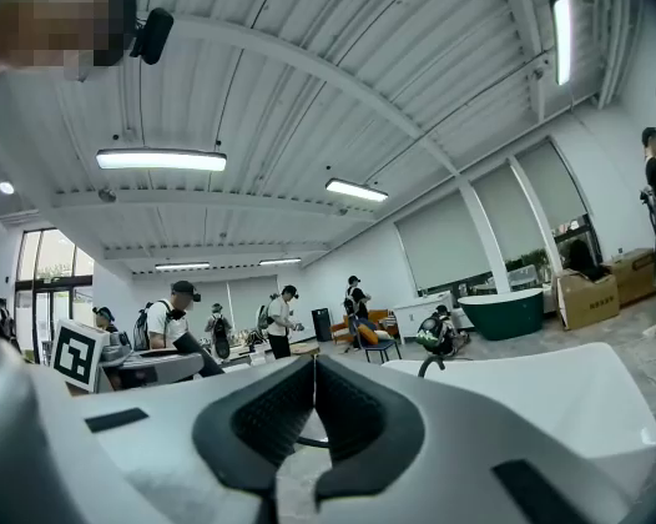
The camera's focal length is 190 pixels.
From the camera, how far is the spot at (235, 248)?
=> ~12.3 ft.
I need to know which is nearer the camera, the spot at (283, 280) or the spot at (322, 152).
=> The spot at (322, 152).
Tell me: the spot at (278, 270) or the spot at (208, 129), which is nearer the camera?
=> The spot at (208, 129).
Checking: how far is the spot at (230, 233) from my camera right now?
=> ~10.8 ft.
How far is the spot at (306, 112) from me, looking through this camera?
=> ~4.8 ft.
